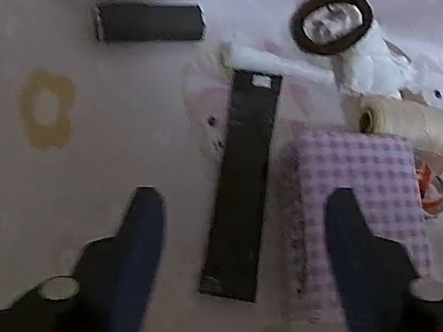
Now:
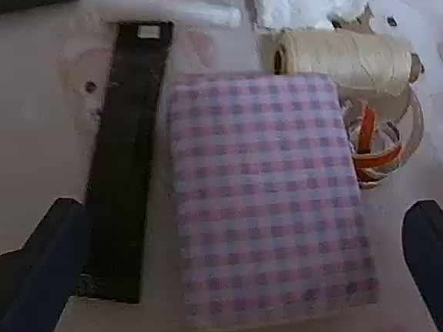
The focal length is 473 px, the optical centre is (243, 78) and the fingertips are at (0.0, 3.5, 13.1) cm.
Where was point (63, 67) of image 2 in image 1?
[187, 99]
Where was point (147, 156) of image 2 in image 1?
[263, 184]
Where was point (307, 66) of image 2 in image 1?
[390, 128]
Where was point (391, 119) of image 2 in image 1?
[437, 173]
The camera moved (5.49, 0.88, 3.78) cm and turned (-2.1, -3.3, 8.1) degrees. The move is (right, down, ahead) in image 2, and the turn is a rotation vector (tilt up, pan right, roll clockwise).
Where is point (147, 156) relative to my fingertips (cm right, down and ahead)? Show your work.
Match in image 1: (263, 184)
Lens distortion: small
Without the rotation = (263, 184) rotated by (2.1, 3.3, -8.1) degrees = (304, 161)
Disparity in x = 304 - 147 = 157 px
Pixels from centre = 304 - 243 = 61 px
Depth = (focal length * move right - pixels from centre * move ahead) / disparity = (473 * 5.49 - 61 * 3.78) / 157 = (2596.77 - 230.58) / 157 = 2366.19 / 157 = 15.1 cm
Right of the camera = (x - centre x) * depth / focal length = (147 - 243) * 15.1 / 473 = -3.1 cm
Down from the camera = (y - centre y) * depth / focal length = (156 - 78) * 15.1 / 473 = 2.5 cm
Offset = (right, down, depth) - fingertips = (-3.1, 2.5, 15.1) - (0.0, 3.5, 13.1) = (-3.1, -1.0, 2.0) cm
Between the fingers? no
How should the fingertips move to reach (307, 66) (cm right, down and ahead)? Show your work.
Match in image 1: (390, 128)
Lens distortion: small
Without the rotation = (390, 128) rotated by (2.1, 3.3, -8.1) degrees = (424, 88)
Disparity in x = 424 - 307 = 117 px
Pixels from centre = 424 - 243 = 181 px
Depth = (focal length * move right - pixels from centre * move ahead) / disparity = (473 * 5.49 - 181 * 3.78) / 117 = (2596.77 - 684.18) / 117 = 1912.59 / 117 = 16.3 cm
Right of the camera = (x - centre x) * depth / focal length = (307 - 243) * 16.3 / 473 = 2.2 cm
Down from the camera = (y - centre y) * depth / focal length = (66 - 78) * 16.3 / 473 = -0.4 cm
Offset = (right, down, depth) - fingertips = (2.2, -0.4, 16.3) - (0.0, 3.5, 13.1) = (2.2, -3.9, 3.2) cm
Between the fingers? no
